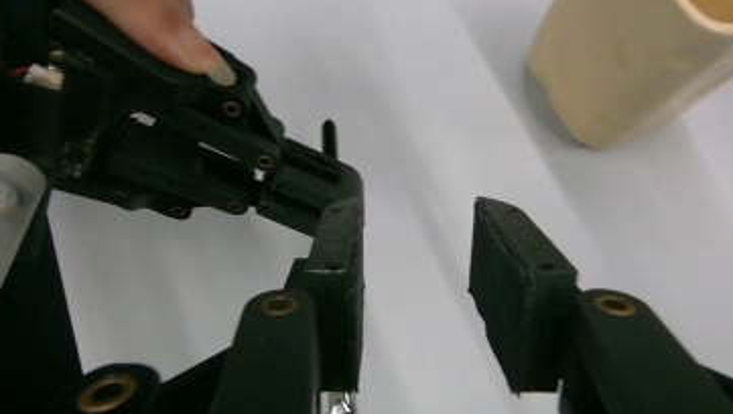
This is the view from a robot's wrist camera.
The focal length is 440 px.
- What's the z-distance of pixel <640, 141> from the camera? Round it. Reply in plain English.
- The depth of pixel <640, 141> is 26 centimetres.
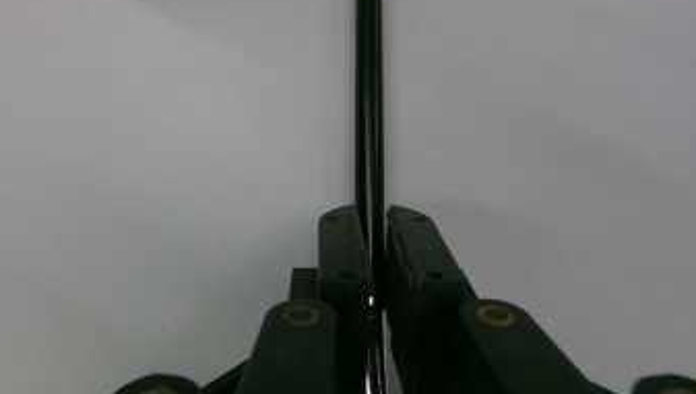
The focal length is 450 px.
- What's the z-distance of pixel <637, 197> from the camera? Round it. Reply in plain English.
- The depth of pixel <637, 197> is 12 centimetres.
